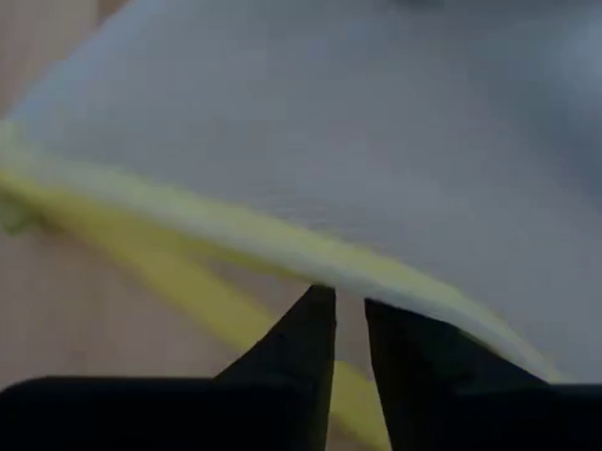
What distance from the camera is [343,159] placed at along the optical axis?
0.536 ft

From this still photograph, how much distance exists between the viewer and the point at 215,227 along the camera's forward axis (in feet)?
0.505

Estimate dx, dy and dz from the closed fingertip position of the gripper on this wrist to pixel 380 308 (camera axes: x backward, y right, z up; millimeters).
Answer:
(21, 5, 1)

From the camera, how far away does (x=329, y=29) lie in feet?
0.591

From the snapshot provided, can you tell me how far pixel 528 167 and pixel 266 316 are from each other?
118 millimetres

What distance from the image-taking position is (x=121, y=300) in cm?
15.1

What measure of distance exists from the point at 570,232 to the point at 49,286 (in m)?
0.198

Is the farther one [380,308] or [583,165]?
[583,165]

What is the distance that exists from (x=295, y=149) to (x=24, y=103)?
0.405 feet

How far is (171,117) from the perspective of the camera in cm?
17.4

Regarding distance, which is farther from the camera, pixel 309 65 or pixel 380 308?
pixel 309 65

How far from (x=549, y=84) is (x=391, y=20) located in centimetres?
7.3

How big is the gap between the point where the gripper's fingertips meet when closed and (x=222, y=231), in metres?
0.063

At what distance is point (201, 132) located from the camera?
0.172 m

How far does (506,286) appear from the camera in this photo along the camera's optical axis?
5.69 inches

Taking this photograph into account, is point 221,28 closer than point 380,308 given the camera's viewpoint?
No

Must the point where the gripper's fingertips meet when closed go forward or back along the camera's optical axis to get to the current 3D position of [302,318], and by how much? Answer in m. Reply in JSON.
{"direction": "back", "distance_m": 0.030}

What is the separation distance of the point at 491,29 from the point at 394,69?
4.9 cm

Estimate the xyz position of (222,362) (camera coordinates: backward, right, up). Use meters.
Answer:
(-0.144, -0.028, -0.049)

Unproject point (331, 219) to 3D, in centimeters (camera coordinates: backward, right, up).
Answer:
(-15.6, 1.2, 0.2)

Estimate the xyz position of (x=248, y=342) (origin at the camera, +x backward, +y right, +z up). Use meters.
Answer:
(-0.145, -0.019, -0.042)

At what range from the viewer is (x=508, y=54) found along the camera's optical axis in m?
0.175

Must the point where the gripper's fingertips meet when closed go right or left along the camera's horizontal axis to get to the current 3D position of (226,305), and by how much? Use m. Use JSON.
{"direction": "left", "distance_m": 0.040}

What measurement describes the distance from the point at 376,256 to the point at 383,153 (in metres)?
0.043

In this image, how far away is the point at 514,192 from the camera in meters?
0.156
